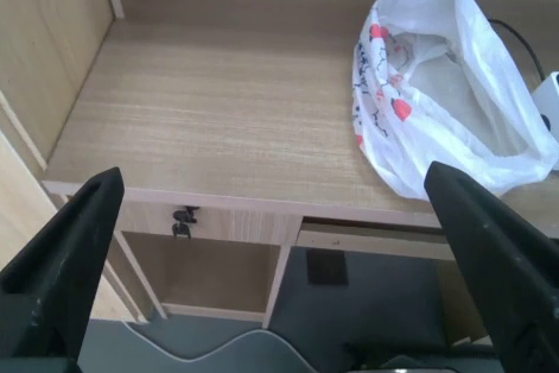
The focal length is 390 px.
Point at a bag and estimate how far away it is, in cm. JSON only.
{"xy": [445, 109], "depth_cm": 52.4}
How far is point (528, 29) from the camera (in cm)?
64.1
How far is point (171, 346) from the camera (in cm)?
102.8
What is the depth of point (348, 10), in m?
0.655
